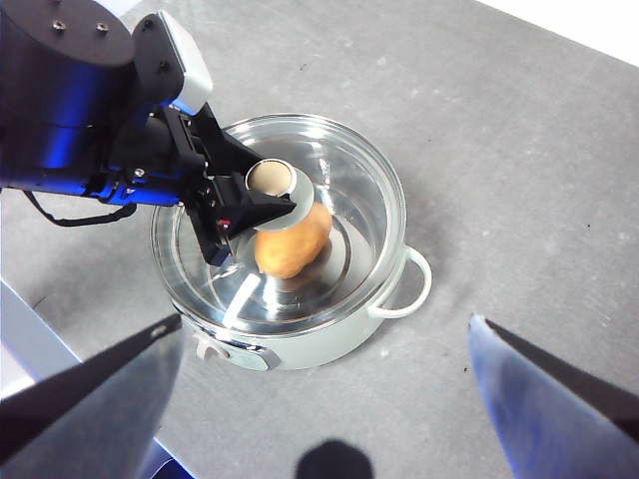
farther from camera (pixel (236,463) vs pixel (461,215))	pixel (461,215)
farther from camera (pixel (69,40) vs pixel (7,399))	pixel (69,40)
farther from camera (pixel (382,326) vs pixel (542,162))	pixel (542,162)
